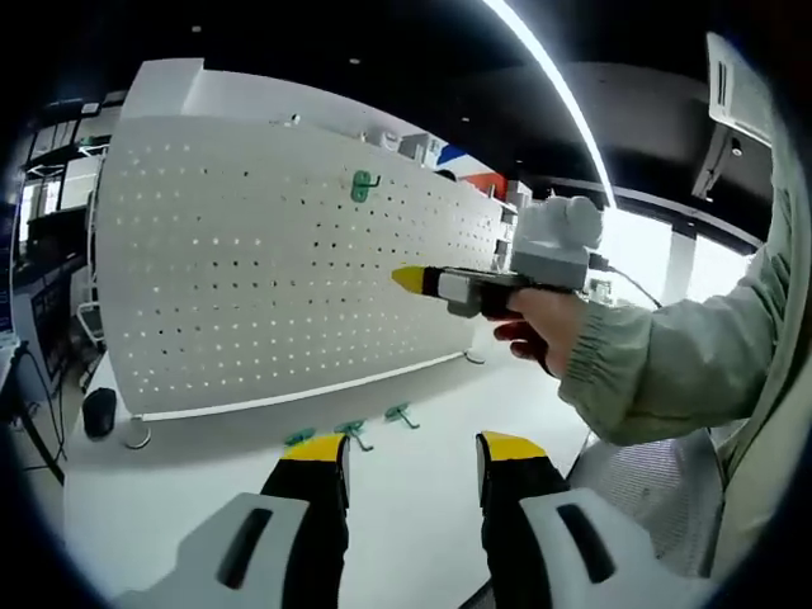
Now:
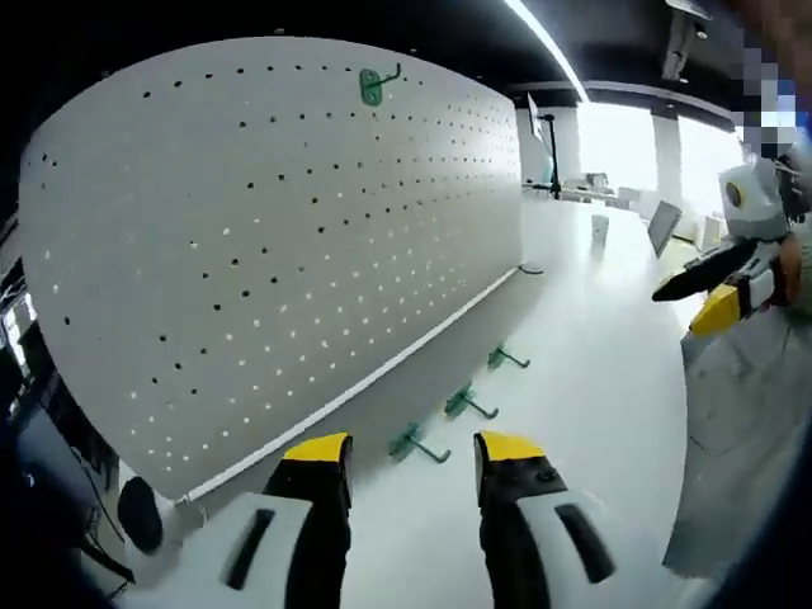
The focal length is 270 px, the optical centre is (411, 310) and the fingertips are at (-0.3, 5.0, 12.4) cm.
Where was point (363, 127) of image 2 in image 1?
[347, 218]
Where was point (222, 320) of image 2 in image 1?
[216, 316]
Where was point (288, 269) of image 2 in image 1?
[266, 301]
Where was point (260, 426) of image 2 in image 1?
[214, 392]
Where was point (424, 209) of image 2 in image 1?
[387, 291]
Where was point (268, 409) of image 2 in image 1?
[223, 383]
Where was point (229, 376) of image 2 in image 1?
[208, 351]
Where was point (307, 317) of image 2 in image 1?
[268, 336]
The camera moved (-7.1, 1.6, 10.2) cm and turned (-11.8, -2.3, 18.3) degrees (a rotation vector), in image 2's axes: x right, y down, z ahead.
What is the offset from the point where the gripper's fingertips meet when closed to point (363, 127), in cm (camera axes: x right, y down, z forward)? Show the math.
In image 1: (347, 218)
Lens distortion: too large to triangulate
Estimated depth ≈ 20.6 cm
Right of the camera ≈ -4.4 cm
Down from the camera ≈ -17.0 cm
Offset = (right, down, depth) − fingertips = (-4.4, -17.0, 20.6) − (-0.3, 5.0, 12.4) = (-4.1, -22.0, 8.2) cm
Between the fingers? no
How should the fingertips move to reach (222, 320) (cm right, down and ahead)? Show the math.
In image 1: (216, 316)
Lens distortion: too large to triangulate
Estimated depth ≈ 16.7 cm
Right of the camera ≈ -14.2 cm
Down from the camera ≈ 0.8 cm
Offset = (right, down, depth) − fingertips = (-14.2, 0.8, 16.7) − (-0.3, 5.0, 12.4) = (-13.9, -4.2, 4.3) cm
Between the fingers? no
